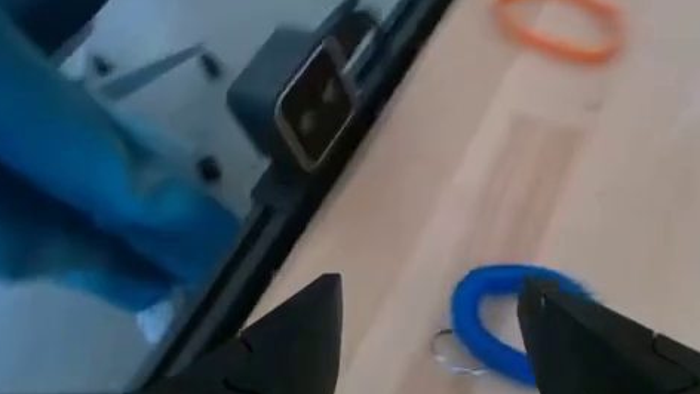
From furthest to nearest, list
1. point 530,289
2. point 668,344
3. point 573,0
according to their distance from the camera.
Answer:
point 573,0 > point 530,289 > point 668,344

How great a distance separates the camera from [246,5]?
5.160 ft

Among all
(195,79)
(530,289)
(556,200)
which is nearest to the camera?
(530,289)

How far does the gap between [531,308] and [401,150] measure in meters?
0.142

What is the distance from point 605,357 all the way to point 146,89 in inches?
60.76

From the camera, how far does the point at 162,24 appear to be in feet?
5.297

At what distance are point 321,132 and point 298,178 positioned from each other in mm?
26

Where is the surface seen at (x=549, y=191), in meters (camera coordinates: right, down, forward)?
(0.086, -0.002, 0.202)

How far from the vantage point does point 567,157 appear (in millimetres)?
208

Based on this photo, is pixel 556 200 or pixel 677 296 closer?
pixel 677 296

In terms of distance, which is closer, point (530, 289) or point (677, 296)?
point (530, 289)

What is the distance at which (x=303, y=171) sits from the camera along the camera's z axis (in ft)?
0.693

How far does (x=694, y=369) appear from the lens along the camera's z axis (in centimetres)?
6.1

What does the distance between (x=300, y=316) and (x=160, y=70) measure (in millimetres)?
1546

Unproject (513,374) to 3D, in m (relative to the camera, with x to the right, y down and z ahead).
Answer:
(0.058, 0.063, 0.164)

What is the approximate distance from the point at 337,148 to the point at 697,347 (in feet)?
0.551

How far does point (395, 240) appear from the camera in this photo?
0.208 meters

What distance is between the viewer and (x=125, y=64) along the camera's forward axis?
5.045ft

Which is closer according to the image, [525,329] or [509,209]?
[525,329]

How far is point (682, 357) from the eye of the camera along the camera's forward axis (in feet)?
0.212

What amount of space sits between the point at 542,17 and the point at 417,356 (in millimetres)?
190

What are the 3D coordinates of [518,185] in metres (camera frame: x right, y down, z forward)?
(0.074, -0.005, 0.207)

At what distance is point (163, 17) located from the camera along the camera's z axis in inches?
64.22
